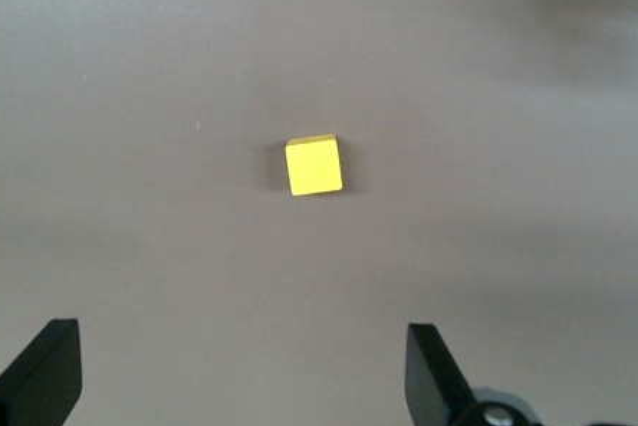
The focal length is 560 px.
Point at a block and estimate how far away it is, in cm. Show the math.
Location: (313, 164)
Edges: (284, 168), (342, 162)
Apparent size = sqrt((342 - 284)^2 + (168 - 162)^2) = 58 px
Physical size ≈ 5.5 cm
Depth = focal length * physical size / apparent size = 560 * 5.5 / 58 = 53.1 cm
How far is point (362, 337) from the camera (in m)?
0.607
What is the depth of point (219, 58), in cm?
58.5
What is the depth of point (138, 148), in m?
0.602
